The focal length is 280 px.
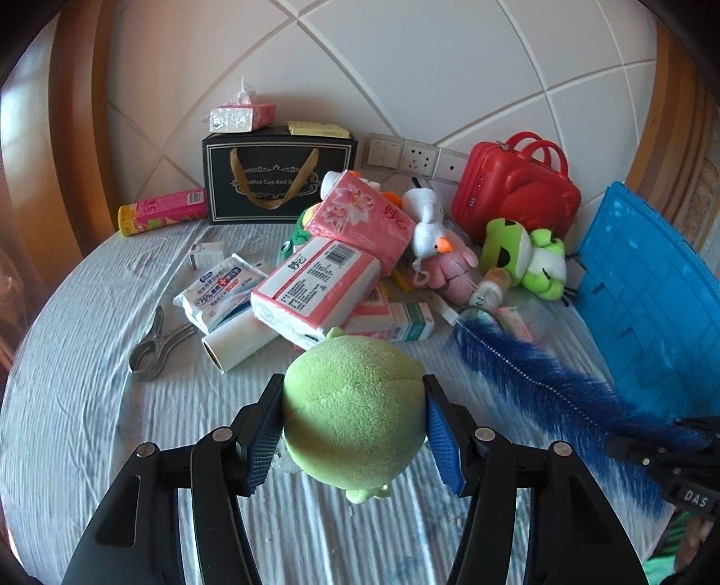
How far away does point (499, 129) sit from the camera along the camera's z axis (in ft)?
1.663

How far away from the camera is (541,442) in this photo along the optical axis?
27.7 cm

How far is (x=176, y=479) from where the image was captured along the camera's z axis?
0.199 ft

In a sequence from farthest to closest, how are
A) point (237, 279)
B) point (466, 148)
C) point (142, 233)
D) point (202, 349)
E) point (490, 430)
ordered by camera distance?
point (466, 148) > point (142, 233) > point (237, 279) > point (202, 349) > point (490, 430)

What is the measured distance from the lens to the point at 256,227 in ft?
1.655

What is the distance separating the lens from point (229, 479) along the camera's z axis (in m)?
0.062

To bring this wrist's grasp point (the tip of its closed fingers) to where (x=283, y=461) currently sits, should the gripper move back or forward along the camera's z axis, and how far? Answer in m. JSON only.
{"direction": "forward", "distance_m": 0.105}

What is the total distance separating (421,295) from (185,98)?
0.644m

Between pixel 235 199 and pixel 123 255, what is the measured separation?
0.257 m

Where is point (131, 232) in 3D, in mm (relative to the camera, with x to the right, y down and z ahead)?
(-467, -157, 425)

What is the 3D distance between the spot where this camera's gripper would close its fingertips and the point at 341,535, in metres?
0.184

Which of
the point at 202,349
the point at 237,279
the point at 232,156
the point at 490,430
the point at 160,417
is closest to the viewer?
the point at 490,430

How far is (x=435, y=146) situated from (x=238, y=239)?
474mm

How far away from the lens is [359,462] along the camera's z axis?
0.089m

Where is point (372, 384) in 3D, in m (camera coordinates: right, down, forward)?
(0.006, 0.027, 0.096)

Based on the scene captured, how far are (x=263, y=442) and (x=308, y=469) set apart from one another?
0.026 m

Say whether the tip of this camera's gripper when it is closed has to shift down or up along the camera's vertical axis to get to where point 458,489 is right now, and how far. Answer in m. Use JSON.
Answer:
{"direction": "down", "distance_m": 0.018}

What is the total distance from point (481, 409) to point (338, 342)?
27.8 cm

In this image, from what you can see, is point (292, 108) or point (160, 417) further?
point (292, 108)

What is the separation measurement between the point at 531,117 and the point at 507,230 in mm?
364

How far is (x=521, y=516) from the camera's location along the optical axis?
8.11 inches

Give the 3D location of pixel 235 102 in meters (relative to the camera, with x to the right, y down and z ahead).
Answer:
(-0.211, -0.361, 0.355)

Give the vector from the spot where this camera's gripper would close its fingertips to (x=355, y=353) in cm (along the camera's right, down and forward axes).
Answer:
(0.0, -1.7, -2.4)

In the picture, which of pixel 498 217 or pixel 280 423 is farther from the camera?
pixel 498 217

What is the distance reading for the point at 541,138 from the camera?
1.520 feet

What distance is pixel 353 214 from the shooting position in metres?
0.311

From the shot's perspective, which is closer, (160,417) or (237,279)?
(160,417)
